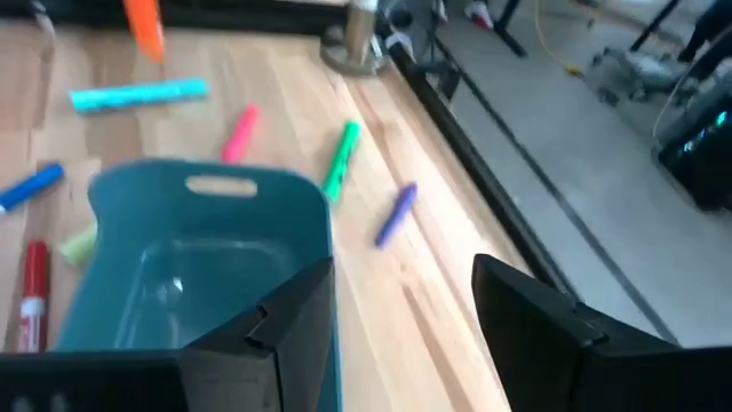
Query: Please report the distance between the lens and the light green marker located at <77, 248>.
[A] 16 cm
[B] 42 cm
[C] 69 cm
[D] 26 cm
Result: [D] 26 cm
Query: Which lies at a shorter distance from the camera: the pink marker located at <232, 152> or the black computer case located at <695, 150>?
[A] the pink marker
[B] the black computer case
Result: [A] the pink marker
